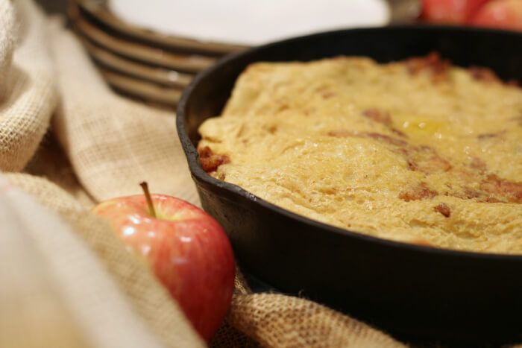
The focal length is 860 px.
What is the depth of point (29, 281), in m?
0.348
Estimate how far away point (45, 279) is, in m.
0.351
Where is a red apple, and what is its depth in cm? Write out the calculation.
Pixel: (180, 253)
Opposite edges: (129, 197), (227, 310)
Apparent size = √((227 − 129)² + (310 − 197)²) = 150 px
Real size ≈ 7.2 cm
Distance from the camera = focal length × real size / apparent size = 860 × 7.2 / 150 = 41.3 cm
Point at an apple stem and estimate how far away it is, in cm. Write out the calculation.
Pixel: (148, 198)
Opposite edges: (142, 182), (154, 217)
Apparent size = √((154 − 142)² + (217 − 182)²) = 37 px
Real size ≈ 1.8 cm
Distance from the camera = focal length × real size / apparent size = 860 × 1.8 / 37 = 41.8 cm
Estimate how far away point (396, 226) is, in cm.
42.9
